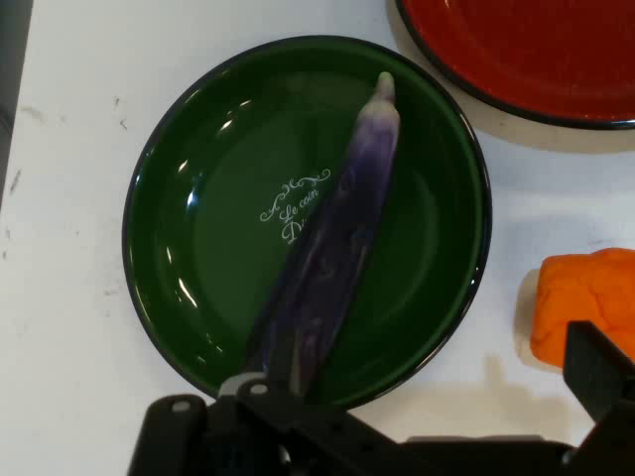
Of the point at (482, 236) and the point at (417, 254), the point at (417, 254) is lower.
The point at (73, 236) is 0cm above the tabletop.
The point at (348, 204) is 4cm above the tabletop.
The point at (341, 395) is 3cm above the tabletop.
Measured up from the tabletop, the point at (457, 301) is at 3cm.
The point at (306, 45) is 3cm above the tabletop.
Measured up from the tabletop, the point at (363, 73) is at 2cm.
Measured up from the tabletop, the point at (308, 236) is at 4cm.
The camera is 35cm above the tabletop.
